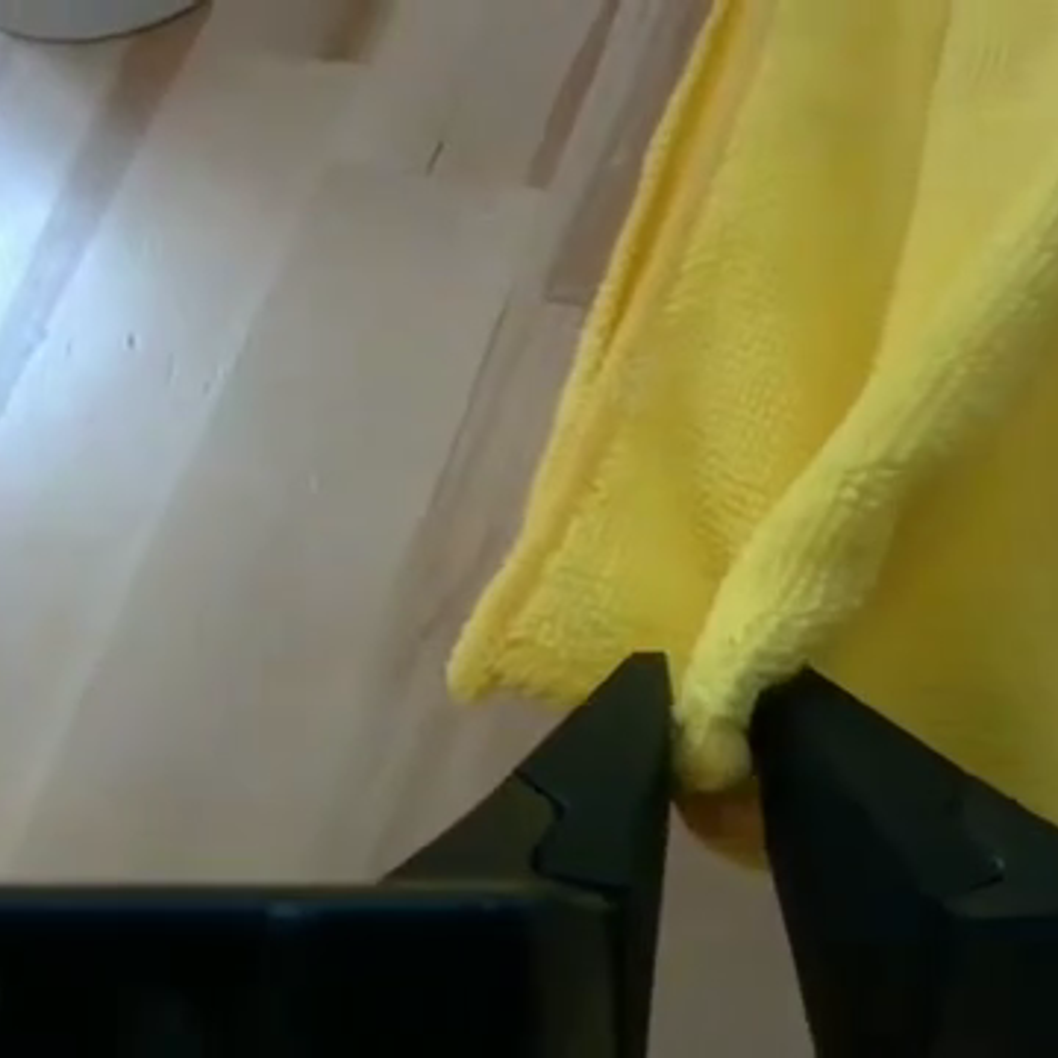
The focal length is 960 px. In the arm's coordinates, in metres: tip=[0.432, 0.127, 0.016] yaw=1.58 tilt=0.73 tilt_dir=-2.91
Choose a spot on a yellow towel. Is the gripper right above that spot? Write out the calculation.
Yellow towel: at (924, 471)
Spot straight below the gripper: (729, 703)
Gap right in the picture ≈ 0.023 m
Gap up in the picture ≈ 0.023 m
Picture right, in the arm's axes = (cos(yaw), sin(yaw)) = (cos(1.58), sin(1.58)) = (-0.009, 1.000)
Picture up, in the arm's axes = (-sin(yaw), cos(yaw)) = (-1.000, -0.009)
Move = gap right × picture right + gap up × picture up = 0.023 × (-0.009, 1.000) + 0.023 × (-1.000, -0.009) = (-0.023, 0.023) m
New position = tip + move = (0.432, 0.127) + (-0.023, 0.023) = (0.409, 0.150) m
Distance to move = √((-0.023)² + 0.023²) = 0.033 m
Lined up (within 0.02 m)? 0.033 ≥ 0.02, so no
